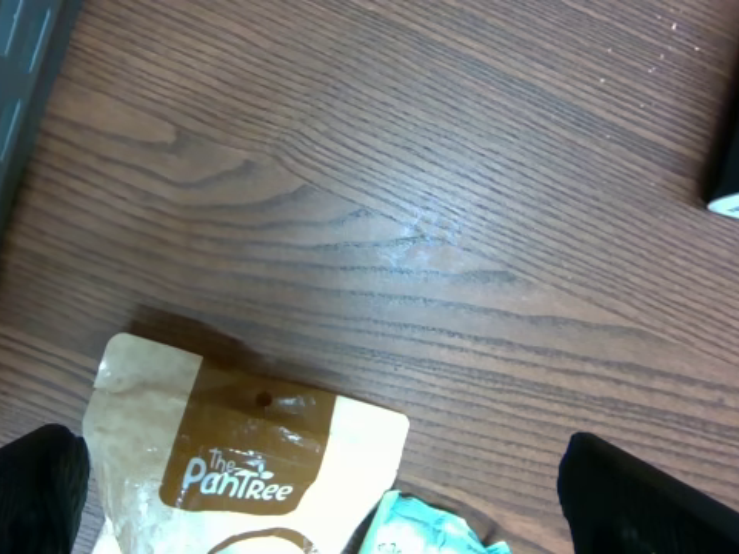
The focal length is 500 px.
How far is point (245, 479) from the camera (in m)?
0.23
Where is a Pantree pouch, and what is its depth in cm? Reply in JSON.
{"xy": [245, 460], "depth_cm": 22.8}
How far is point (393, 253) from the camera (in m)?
0.26
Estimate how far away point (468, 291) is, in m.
0.26
